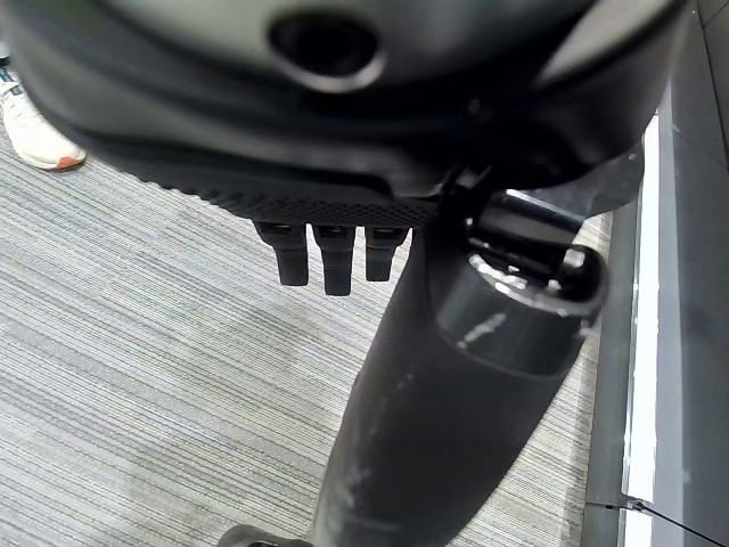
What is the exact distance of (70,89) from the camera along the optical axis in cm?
5.0

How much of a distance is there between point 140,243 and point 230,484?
44.3 cm

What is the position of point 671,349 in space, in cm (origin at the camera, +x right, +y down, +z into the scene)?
(55.7, 12.2, 66.6)

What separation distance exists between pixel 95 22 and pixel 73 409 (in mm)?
670

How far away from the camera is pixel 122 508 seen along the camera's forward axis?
0.493 metres

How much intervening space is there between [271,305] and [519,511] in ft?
1.975

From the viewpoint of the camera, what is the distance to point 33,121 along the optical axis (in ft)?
2.057

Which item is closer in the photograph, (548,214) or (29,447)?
(548,214)

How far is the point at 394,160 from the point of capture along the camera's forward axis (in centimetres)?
6.1

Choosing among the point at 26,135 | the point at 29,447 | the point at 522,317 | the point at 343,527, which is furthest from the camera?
the point at 26,135

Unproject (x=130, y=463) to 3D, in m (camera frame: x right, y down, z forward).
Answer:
(-0.370, 0.262, 0.514)

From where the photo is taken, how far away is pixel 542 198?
0.062m

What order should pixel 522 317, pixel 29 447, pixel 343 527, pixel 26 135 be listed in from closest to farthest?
pixel 522 317 → pixel 343 527 → pixel 29 447 → pixel 26 135

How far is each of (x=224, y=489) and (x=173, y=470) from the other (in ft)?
0.268

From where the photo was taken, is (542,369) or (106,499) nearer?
(542,369)

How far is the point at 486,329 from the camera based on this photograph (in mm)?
64

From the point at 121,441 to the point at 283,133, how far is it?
647 millimetres

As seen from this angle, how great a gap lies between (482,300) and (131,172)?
0.225 ft

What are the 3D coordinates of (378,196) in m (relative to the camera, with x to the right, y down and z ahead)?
(0.000, -0.018, 0.070)

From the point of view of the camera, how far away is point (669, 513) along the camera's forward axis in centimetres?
53.8

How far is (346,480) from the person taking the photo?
0.092m

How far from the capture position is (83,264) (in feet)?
1.934

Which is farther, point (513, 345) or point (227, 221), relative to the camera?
point (227, 221)
